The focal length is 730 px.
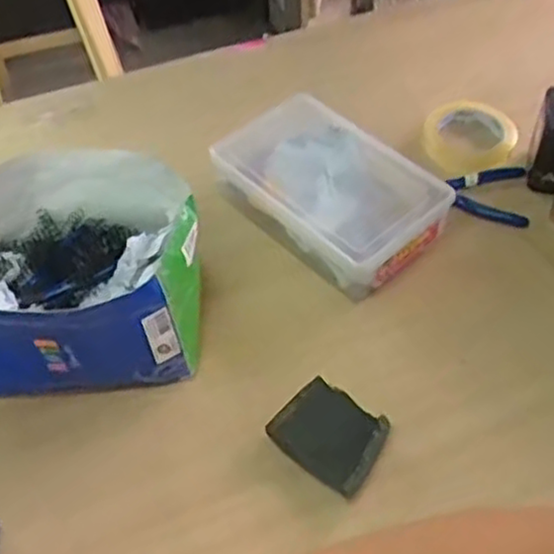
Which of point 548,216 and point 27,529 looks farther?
point 548,216

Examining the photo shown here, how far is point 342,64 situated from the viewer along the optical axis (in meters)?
1.499

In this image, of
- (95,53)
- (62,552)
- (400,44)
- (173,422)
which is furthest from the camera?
(95,53)

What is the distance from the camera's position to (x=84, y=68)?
2532mm

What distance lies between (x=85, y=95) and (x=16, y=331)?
1.714 feet

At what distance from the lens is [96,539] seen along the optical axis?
64.5cm

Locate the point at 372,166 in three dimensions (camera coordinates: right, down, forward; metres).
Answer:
(0.111, -0.128, 0.845)

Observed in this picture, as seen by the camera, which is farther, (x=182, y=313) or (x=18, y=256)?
(x=18, y=256)

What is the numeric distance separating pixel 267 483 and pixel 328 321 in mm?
188

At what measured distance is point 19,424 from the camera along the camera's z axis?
75.0cm

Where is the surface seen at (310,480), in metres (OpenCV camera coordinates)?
(0.029, 0.179, 0.643)

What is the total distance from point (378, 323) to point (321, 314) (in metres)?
0.062

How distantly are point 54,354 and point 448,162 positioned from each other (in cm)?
54.6

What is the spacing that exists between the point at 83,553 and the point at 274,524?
167 mm

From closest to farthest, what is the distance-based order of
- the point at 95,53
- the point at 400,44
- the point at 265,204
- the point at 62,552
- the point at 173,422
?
the point at 62,552, the point at 173,422, the point at 265,204, the point at 400,44, the point at 95,53

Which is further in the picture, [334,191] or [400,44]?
[400,44]

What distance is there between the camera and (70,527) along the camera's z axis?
0.657m

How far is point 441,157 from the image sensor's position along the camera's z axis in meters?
0.926

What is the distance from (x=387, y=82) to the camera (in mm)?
1409

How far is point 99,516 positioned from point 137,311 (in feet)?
0.653

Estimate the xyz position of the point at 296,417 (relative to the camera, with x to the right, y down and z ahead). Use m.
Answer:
(0.017, 0.127, 0.657)

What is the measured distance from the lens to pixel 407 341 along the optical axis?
2.535 feet

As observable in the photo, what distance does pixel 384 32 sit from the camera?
1363 millimetres
